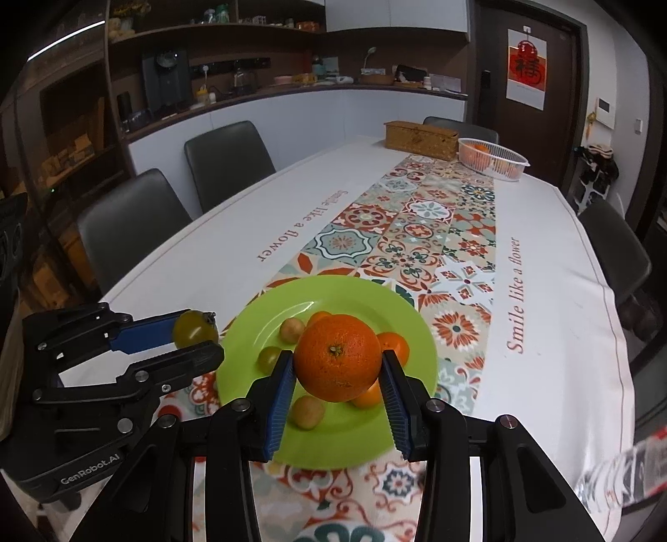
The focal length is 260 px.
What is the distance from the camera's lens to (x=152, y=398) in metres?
0.078

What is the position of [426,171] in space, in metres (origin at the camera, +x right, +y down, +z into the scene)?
(0.248, -0.324, 0.639)

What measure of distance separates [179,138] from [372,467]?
1.120 metres

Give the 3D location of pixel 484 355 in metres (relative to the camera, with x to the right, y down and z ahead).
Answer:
(0.163, 0.076, 0.244)

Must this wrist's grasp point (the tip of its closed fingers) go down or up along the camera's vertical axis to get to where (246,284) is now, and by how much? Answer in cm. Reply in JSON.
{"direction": "up", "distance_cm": 4.0}

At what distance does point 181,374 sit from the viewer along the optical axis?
100 mm

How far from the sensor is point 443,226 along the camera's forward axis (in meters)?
0.429

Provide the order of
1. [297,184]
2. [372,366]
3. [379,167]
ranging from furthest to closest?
1. [379,167]
2. [297,184]
3. [372,366]

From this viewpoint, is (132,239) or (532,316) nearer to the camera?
(532,316)

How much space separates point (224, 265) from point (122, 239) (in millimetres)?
558

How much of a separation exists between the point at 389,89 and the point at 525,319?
1.783 m

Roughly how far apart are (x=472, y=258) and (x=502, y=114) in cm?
197.6

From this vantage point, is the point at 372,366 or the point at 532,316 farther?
the point at 532,316

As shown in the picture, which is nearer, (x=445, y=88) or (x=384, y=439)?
(x=384, y=439)

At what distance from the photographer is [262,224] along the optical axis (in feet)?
1.494

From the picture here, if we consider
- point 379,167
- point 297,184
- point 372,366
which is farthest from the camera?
point 379,167

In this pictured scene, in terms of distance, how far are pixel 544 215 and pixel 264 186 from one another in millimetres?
733

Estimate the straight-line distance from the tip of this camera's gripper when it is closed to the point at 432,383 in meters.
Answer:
0.125

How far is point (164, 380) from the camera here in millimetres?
91

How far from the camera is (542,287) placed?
310 mm

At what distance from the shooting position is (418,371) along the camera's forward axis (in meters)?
0.222

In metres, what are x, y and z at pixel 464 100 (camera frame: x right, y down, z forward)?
(0.843, -1.243, 1.219)

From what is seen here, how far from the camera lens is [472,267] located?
348 mm

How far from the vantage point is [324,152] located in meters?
0.792

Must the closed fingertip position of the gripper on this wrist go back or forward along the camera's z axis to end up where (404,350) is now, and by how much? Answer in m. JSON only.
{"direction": "forward", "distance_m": 0.091}

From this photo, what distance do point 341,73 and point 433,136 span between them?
1579mm

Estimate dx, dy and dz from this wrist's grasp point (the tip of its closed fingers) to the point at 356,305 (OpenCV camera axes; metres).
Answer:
(0.020, -0.015, 0.160)
